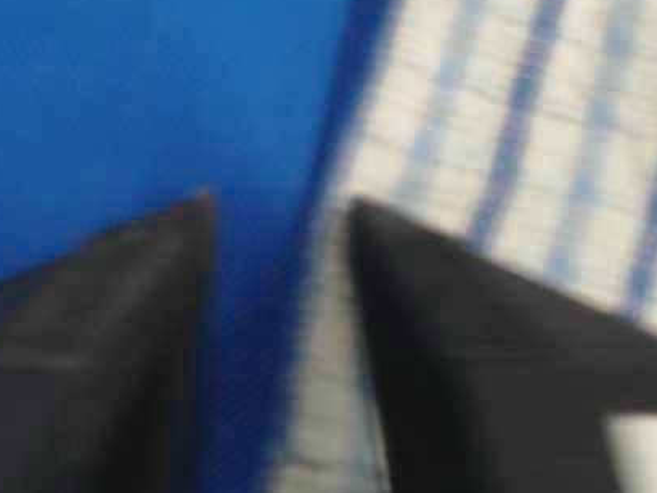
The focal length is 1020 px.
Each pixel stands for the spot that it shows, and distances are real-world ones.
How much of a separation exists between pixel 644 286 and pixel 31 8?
0.366 feet

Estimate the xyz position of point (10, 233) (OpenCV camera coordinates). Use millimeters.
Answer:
(-49, -2, 157)

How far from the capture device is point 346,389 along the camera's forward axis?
0.533ft

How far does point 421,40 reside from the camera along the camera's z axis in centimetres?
17.3

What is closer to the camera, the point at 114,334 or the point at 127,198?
the point at 114,334

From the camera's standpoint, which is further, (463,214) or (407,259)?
(463,214)

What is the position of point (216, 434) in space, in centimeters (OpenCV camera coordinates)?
(-1.7, 2.9, 15.7)

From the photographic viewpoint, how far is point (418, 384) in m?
0.115

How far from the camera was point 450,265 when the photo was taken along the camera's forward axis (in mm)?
125

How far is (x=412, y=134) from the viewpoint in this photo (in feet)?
0.561

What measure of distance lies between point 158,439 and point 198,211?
0.036 meters

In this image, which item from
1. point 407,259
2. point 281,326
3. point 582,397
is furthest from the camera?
point 281,326

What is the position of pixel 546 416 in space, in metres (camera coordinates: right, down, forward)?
(0.019, 0.015, 0.091)

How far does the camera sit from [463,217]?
17.3 centimetres

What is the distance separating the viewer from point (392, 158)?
0.170 metres

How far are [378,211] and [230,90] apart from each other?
0.106 feet

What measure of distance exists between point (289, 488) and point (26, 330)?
0.071m

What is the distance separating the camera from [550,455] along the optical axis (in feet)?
0.294

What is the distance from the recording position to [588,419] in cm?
9.0

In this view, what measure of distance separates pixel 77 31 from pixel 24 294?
0.065 metres

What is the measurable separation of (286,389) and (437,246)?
4.1 cm

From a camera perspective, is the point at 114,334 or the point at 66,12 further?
the point at 66,12

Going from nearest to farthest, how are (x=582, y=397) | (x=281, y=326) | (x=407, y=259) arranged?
(x=582, y=397) → (x=407, y=259) → (x=281, y=326)
